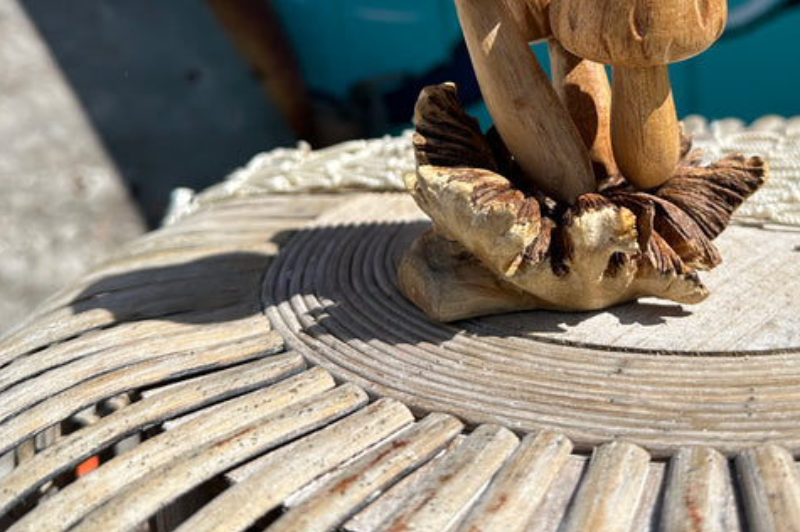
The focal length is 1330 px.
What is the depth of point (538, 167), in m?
0.371
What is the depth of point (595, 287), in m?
0.349
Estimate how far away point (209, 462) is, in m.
0.296
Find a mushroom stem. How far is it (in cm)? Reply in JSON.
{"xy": [522, 96], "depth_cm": 36.5}
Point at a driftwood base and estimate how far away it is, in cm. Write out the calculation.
Position in the image: (553, 236)
Endpoints: (421, 209), (714, 236)
Span in the image = sqrt((714 - 421)^2 + (236 - 209)^2) = 294 px
Real span: about 7.8 cm
Distance = focal length * real span / span in the image = 1330 * 7.8 / 294 = 35.3 cm
